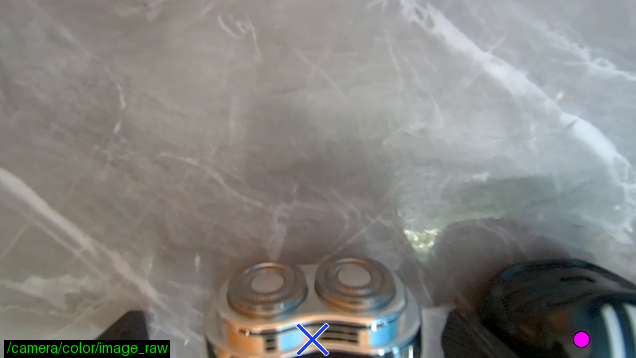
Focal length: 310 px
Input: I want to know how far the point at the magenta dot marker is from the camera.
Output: around 7.5 cm
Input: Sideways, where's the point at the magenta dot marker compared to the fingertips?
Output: right 6.9 cm
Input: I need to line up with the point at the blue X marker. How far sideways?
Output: right 0.3 cm
